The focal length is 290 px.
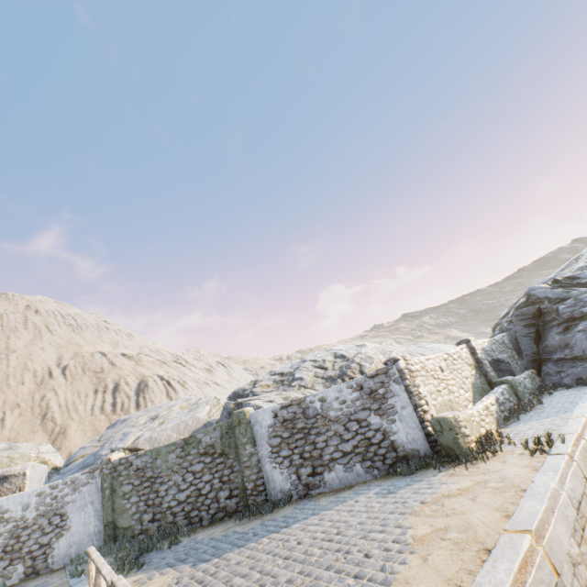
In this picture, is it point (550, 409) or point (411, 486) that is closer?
point (411, 486)

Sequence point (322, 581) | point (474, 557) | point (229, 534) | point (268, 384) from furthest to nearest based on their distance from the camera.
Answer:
1. point (268, 384)
2. point (229, 534)
3. point (322, 581)
4. point (474, 557)

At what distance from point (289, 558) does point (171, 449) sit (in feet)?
23.6

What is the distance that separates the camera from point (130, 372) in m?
47.5

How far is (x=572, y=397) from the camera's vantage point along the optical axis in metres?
10.8

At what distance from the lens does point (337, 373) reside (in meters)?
17.9

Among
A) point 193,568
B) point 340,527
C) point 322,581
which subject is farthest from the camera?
point 193,568

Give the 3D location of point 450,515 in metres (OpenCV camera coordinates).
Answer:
(2.92, 4.12, 5.44)

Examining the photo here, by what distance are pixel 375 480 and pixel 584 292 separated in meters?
12.9

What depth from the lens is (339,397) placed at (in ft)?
33.0

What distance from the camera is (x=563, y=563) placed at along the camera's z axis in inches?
163

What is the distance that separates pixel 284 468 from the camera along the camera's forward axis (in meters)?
9.95

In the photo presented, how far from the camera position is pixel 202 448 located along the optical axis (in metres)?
11.0

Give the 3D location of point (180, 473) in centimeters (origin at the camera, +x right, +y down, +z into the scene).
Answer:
(-424, 675, 1099)

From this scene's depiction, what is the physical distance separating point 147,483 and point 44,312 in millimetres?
73876

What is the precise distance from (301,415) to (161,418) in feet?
32.0

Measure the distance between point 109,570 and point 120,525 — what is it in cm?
863

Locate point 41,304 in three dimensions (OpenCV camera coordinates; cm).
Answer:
(-5989, 273, 6981)

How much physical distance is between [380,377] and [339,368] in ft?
29.9

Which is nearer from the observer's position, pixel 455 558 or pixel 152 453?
pixel 455 558

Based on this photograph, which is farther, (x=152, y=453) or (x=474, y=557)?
(x=152, y=453)

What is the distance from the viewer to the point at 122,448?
44.9 ft

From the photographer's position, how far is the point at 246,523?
891cm
